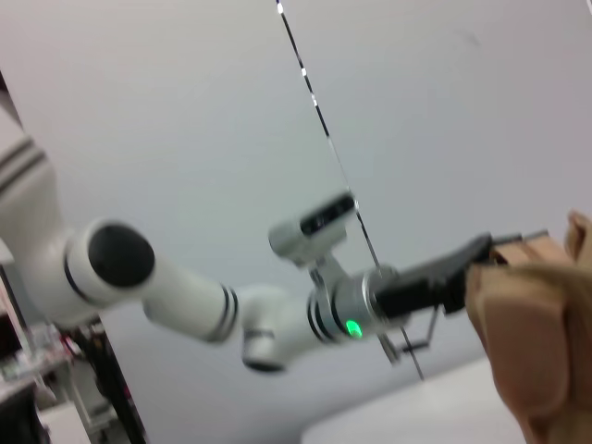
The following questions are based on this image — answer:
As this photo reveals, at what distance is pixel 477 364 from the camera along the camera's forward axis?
811 millimetres

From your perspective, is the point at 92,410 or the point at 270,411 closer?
the point at 270,411

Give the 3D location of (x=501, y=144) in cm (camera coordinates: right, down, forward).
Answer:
(28.7, -11.3, 81.0)

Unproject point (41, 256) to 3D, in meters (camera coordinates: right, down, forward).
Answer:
(-0.216, 0.028, 0.468)

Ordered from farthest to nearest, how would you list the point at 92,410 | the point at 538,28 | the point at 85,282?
the point at 92,410 → the point at 538,28 → the point at 85,282

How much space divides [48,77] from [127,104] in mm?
120

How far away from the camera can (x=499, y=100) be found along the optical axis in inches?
31.74

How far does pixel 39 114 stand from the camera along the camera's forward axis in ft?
2.71

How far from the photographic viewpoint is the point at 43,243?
0.47 metres

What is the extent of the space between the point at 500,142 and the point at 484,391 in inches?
13.65

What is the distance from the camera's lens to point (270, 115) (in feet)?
2.70

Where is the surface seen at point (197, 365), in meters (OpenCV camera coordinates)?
(-0.153, 0.208, 0.820)

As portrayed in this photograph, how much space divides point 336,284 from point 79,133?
1.640 ft

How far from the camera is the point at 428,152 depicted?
81.7 cm

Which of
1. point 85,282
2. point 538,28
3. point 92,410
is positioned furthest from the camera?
point 92,410

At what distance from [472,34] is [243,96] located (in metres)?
0.34

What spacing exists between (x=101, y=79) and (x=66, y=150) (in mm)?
116

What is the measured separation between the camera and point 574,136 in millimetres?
802

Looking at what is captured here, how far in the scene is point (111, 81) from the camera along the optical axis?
2.706ft

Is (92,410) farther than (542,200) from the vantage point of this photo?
Yes

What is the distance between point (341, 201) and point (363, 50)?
0.37 metres

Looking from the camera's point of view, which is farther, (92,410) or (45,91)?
(92,410)

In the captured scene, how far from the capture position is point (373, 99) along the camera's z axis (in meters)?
0.82
